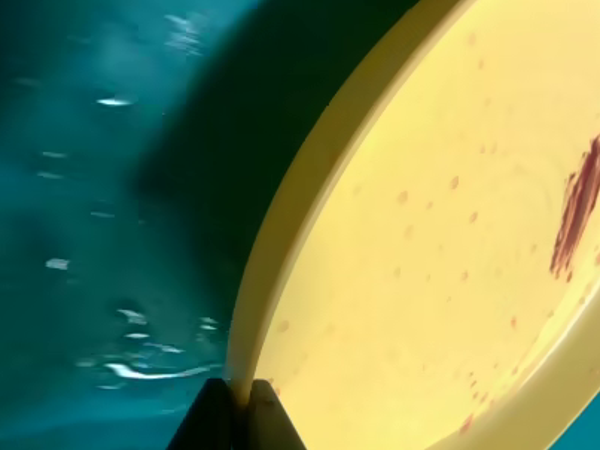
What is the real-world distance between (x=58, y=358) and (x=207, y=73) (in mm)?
84

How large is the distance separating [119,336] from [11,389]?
1.25 inches

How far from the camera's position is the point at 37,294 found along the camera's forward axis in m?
0.113

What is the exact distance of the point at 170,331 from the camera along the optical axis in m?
0.134

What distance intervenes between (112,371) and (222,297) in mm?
38

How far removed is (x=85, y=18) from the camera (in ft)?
0.312

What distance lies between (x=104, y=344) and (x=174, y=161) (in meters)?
0.055

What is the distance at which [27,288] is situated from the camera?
111mm

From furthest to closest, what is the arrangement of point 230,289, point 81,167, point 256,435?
point 230,289 → point 81,167 → point 256,435

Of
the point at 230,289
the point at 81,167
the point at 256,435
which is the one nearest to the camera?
the point at 256,435

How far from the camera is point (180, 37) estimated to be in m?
0.105

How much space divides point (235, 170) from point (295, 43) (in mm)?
34

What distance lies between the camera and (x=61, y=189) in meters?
0.106

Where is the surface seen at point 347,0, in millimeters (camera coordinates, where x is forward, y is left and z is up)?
(119, -11, 54)

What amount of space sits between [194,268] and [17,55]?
0.066 meters

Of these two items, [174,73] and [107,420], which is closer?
[174,73]

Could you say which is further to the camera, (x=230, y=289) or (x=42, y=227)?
(x=230, y=289)

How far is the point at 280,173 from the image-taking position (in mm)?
129

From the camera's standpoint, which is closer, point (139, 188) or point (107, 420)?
point (139, 188)

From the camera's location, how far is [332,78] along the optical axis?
12.5 centimetres

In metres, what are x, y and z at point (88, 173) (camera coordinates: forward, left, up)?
(0.107, 0.049, 0.012)

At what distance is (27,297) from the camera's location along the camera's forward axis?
11.2cm

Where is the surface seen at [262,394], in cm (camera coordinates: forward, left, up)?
(8.3, 0.7, -2.9)
